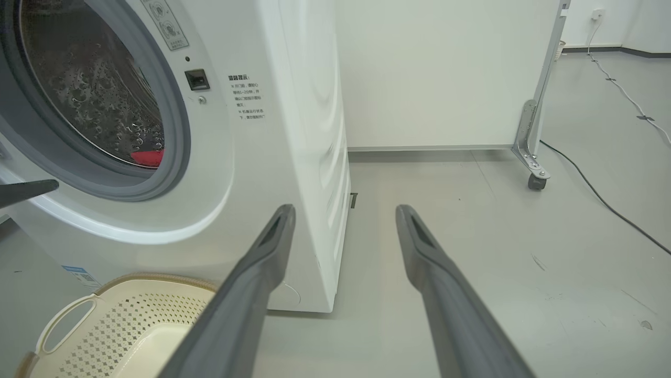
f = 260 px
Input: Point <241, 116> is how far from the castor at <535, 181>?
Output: 794 mm.
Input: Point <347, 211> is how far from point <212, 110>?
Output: 485 mm.
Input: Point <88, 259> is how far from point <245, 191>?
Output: 400 mm.
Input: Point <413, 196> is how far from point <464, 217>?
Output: 154 mm.
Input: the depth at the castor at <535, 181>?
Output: 705 mm.
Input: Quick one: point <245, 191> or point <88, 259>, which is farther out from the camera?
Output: Point <88, 259>.
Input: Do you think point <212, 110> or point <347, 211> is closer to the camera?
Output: Point <212, 110>.
